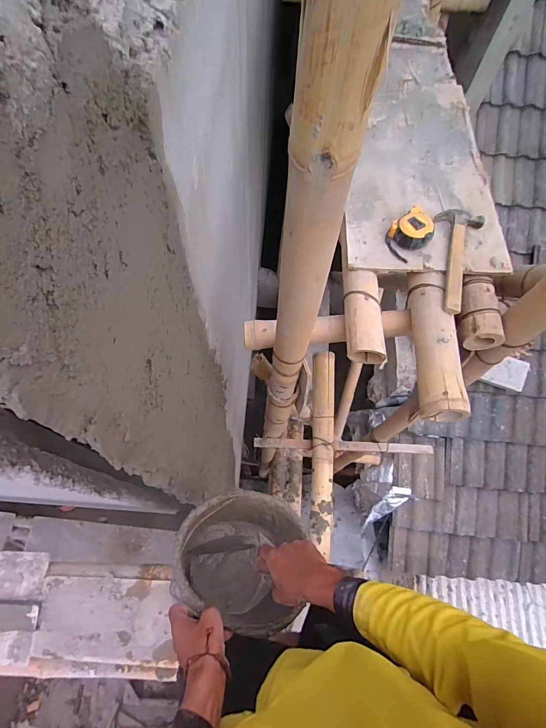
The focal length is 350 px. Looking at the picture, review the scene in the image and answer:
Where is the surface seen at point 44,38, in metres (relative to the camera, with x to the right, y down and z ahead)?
(-0.140, -0.199, 0.214)

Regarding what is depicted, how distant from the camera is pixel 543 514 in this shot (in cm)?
217.3

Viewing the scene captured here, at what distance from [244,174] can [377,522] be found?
2176mm

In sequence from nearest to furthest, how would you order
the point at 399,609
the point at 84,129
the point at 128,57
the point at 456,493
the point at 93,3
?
the point at 84,129
the point at 93,3
the point at 128,57
the point at 399,609
the point at 456,493

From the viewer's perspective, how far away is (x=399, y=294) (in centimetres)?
75.9

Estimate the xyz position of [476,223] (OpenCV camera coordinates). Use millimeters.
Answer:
(428, -297, 739)

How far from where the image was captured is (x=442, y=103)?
921 mm

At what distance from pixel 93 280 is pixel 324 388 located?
4.219 ft

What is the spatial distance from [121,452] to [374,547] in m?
2.458

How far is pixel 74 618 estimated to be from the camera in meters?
1.142

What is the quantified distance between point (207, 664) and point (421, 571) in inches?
93.60

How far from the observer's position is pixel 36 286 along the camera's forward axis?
0.219 meters

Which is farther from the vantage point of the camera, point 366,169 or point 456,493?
point 456,493

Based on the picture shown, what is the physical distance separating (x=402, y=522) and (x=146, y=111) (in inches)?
97.29

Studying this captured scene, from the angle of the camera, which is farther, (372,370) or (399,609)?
(372,370)

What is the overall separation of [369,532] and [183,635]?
2.168 meters

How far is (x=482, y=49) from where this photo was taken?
5.062ft

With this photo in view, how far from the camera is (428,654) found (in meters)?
0.365

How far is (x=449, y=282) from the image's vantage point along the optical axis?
684 mm

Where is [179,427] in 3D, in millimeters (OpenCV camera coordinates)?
(-165, 112, 616)

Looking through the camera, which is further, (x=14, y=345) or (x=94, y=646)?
(x=94, y=646)

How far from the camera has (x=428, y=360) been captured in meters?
0.650

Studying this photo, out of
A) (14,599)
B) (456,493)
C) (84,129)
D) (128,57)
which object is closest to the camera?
(84,129)
